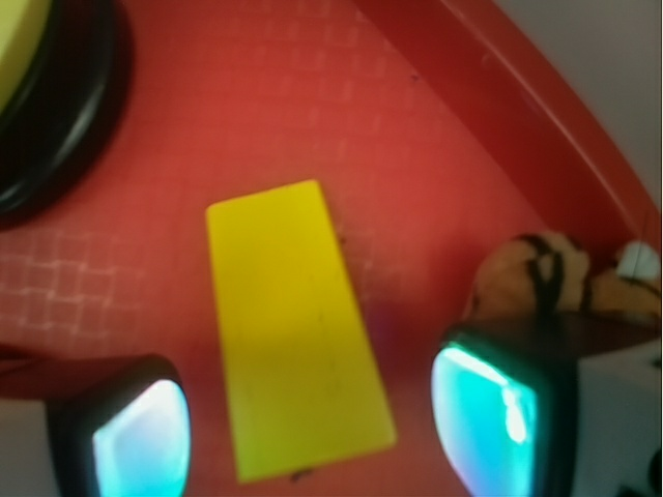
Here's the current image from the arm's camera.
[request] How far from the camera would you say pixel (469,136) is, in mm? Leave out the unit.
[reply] 90
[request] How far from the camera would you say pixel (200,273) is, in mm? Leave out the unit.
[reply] 86
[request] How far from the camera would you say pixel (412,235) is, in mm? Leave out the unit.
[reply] 88
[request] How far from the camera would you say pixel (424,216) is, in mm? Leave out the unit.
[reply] 88
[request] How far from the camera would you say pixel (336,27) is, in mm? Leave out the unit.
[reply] 92
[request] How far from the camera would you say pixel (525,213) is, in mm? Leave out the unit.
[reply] 89
